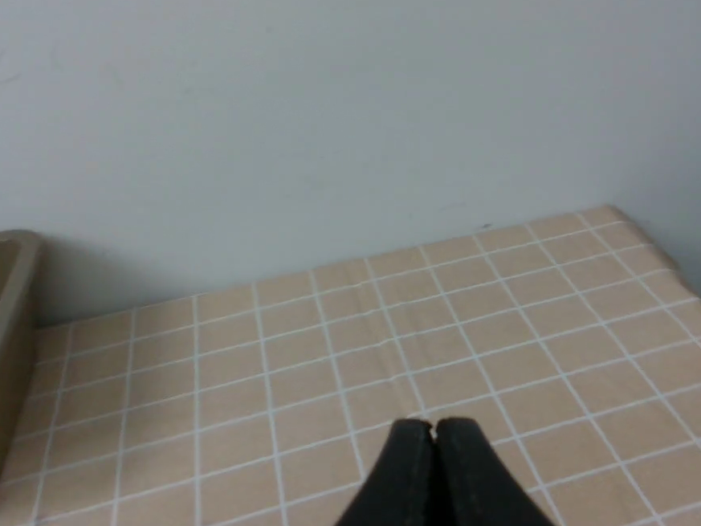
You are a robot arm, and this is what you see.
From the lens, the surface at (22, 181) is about 55.1 centimetres away.
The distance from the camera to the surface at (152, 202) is 57.4 centimetres.
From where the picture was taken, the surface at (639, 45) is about 56.2 centimetres away.
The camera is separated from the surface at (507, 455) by 41.9 centimetres.
